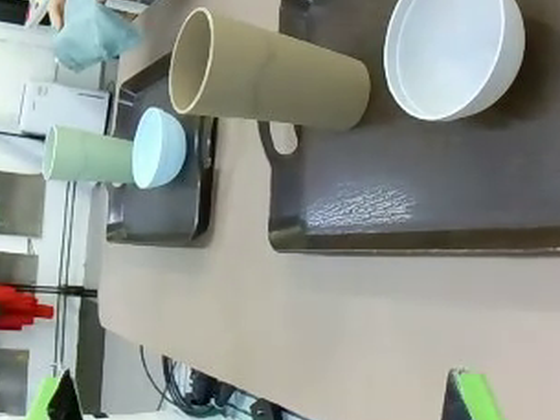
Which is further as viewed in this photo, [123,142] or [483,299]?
[123,142]

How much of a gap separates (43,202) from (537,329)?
164.24 inches

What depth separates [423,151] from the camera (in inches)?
20.44

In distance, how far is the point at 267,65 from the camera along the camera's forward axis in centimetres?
51.1

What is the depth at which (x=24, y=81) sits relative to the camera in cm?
412.4

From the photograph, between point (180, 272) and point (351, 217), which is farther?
point (180, 272)

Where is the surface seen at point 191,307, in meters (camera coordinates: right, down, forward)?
(-0.116, 0.129, 0.870)

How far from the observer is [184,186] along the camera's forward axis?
0.917 metres

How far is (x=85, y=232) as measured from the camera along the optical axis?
4.353 metres

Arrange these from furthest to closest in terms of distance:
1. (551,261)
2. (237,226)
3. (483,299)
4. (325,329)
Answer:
(237,226) → (325,329) → (483,299) → (551,261)

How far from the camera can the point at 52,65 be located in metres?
4.227

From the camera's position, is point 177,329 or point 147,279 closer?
point 177,329

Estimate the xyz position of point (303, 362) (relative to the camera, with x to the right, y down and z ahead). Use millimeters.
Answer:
(24, 148, 639)

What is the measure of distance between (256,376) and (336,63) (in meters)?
0.352

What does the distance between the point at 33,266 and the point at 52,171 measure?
11.429ft

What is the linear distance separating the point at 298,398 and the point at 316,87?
0.304 meters

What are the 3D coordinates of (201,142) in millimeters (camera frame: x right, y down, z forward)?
(-104, -90, 875)

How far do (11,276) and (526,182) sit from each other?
163.66 inches

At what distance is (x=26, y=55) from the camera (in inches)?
162.64

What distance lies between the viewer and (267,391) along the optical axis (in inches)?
27.14

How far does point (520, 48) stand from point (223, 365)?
0.527 m

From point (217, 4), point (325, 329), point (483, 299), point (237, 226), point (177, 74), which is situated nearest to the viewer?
point (483, 299)

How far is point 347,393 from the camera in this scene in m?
0.577
